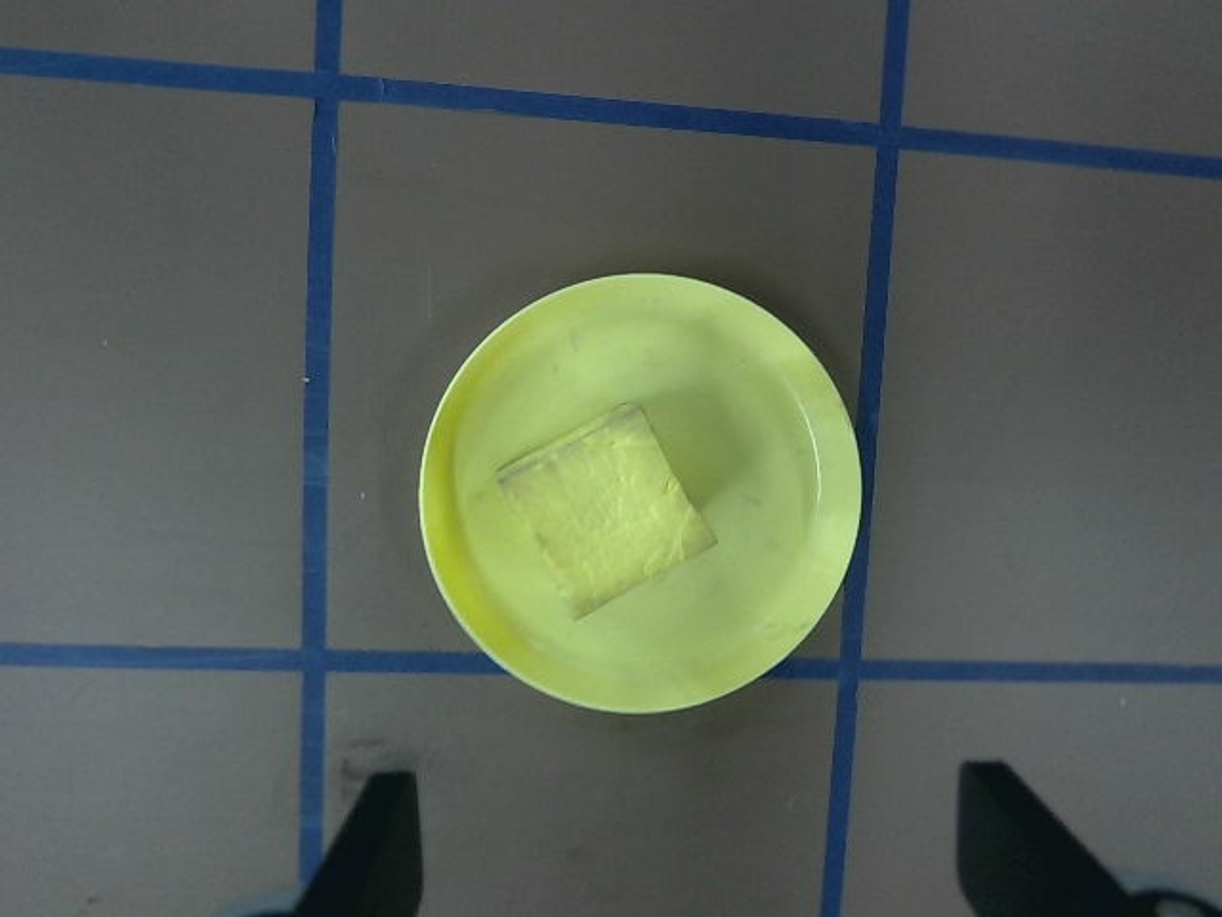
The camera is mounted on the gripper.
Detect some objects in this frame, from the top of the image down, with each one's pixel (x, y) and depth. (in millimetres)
yellow plate: [757, 432], 386 mm
yellow square block: [604, 505], 382 mm

